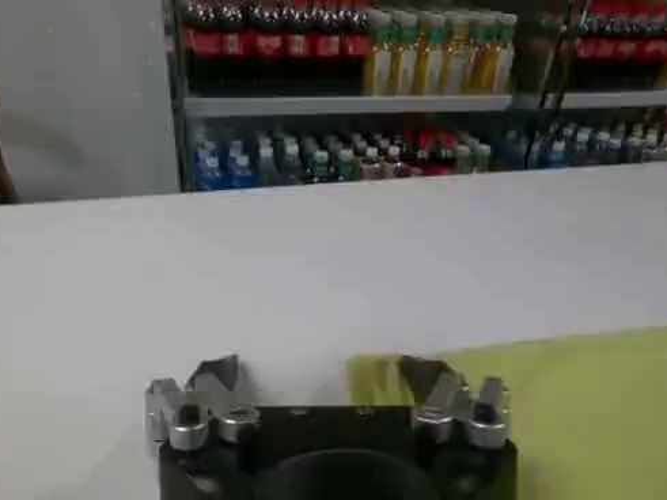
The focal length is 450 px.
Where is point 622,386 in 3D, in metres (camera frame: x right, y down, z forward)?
(0.144, 0.069, 0.235)

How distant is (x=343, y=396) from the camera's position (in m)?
0.215

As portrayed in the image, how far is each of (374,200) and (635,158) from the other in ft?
4.940

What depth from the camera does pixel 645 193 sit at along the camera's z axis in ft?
1.595

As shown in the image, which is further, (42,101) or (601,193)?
(42,101)

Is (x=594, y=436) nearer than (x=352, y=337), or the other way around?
(x=594, y=436)

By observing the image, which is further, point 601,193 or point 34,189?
point 34,189

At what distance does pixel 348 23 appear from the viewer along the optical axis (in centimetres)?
107.9

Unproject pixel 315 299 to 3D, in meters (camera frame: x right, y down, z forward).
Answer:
(-0.012, 0.031, 0.280)

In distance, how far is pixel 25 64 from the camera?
1.355 meters

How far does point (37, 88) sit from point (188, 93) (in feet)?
2.405

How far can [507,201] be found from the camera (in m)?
0.440

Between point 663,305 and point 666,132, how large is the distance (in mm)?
1657

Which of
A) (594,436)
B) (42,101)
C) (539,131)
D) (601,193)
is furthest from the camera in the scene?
(42,101)

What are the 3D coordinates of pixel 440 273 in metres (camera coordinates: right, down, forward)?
(0.074, 0.017, 0.319)

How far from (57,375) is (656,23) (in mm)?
1704

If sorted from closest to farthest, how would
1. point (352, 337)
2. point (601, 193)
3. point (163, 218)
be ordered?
point (352, 337) < point (163, 218) < point (601, 193)

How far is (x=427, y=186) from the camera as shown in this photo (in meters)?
0.460

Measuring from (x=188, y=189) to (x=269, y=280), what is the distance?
83.7cm

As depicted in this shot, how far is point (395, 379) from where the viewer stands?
0.743 ft

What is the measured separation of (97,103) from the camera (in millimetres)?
1469

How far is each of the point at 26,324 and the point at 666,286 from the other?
41.2 cm

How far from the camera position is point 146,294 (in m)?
0.271
